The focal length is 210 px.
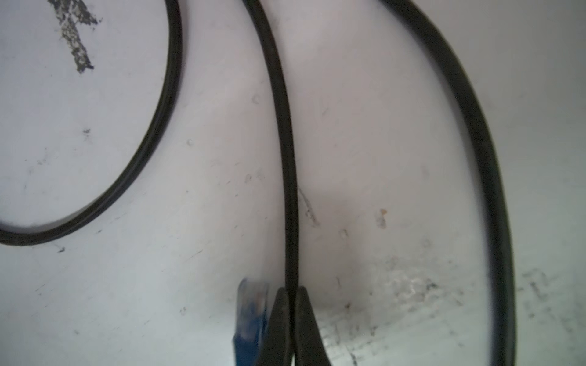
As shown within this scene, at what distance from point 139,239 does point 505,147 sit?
17.7 centimetres

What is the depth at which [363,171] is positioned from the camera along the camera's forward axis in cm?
9.2

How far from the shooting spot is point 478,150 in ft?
0.27

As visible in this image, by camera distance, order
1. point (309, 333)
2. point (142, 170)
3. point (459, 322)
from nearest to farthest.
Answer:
point (309, 333) < point (459, 322) < point (142, 170)

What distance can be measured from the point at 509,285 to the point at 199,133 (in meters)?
0.15

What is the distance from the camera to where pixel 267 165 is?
99 millimetres

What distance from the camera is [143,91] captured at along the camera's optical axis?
0.357ft

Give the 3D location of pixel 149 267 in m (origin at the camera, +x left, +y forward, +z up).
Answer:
(0.077, 0.110, -0.044)

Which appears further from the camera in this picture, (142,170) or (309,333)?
(142,170)

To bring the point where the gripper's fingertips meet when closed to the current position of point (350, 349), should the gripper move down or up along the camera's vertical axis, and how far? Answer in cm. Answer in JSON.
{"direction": "down", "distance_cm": 2.3}

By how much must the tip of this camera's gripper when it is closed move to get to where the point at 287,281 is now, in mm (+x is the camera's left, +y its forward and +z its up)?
(1, 1, 6)

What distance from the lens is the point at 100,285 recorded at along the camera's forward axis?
116 mm

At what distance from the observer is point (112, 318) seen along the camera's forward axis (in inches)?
4.52

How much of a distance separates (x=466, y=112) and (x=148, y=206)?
155mm

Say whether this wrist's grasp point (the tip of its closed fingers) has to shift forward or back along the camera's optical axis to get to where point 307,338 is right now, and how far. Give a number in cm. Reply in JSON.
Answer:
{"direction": "back", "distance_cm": 2.9}

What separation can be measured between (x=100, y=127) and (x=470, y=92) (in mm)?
181

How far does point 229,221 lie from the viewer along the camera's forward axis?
10.3 centimetres

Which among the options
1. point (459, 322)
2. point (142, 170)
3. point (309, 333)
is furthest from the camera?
point (142, 170)

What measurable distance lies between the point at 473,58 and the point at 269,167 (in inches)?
3.79

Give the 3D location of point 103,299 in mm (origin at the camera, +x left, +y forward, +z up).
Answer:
(106, 116, -63)

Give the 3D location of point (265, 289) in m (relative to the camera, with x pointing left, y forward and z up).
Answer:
(0.013, 0.100, -0.050)

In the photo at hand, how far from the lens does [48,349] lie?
0.12 meters

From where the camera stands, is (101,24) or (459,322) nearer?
(459,322)

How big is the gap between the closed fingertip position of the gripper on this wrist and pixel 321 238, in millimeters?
29

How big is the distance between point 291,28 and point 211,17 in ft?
0.14

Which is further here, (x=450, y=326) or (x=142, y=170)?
(x=142, y=170)

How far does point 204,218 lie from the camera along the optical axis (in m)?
0.10
